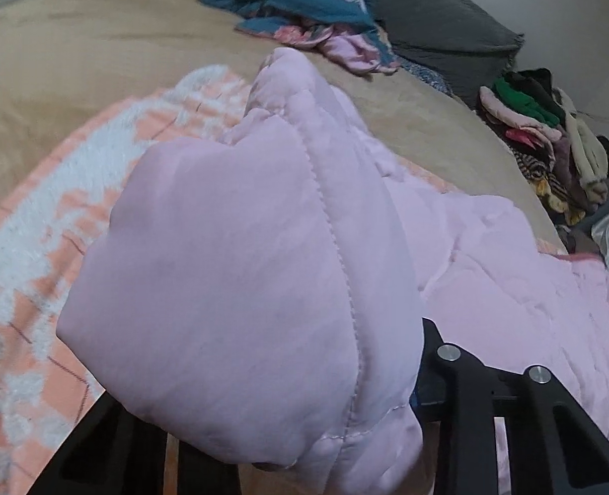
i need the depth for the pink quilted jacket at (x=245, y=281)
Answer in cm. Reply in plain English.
I'd estimate 5.7 cm.
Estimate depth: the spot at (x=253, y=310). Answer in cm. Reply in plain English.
Looks like 5.7 cm.
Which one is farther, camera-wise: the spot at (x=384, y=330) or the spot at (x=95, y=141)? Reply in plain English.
Farther: the spot at (x=95, y=141)
